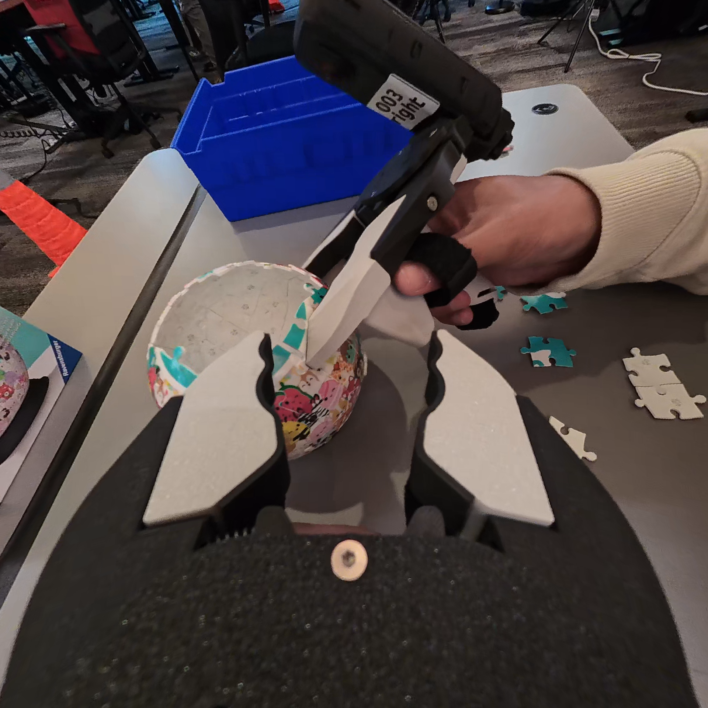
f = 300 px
The estimated depth of the grey table at (214, 245) from the camera is 0.39 m.
The blue bin at (287, 141) has a depth from the camera of 0.33 m.
From where the picture was taken, the point at (510, 186) is about 0.16 m away.
The camera sees the point at (35, 564) at a depth of 0.22 m.
The scene depth at the point at (203, 496) is 0.06 m.
The segment joining the grey table at (214, 245) and the blue bin at (287, 141) has a length of 0.15 m.
The direct distance between the point at (60, 455) and the point at (378, 231) works out to 0.33 m.
